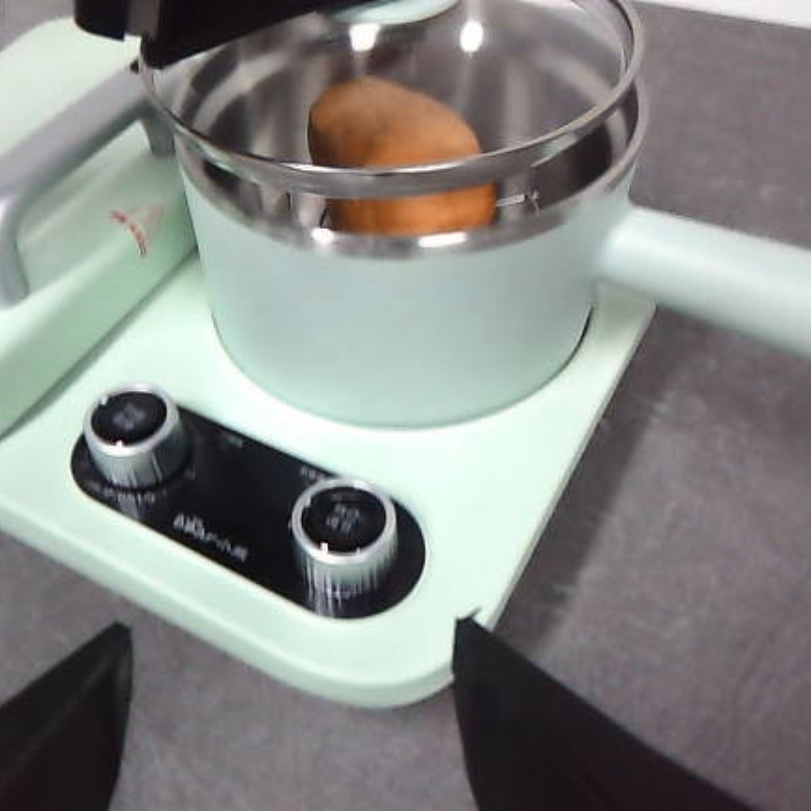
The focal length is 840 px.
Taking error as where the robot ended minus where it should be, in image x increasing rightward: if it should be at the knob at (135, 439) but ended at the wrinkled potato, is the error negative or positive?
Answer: positive
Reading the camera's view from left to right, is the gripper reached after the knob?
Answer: yes
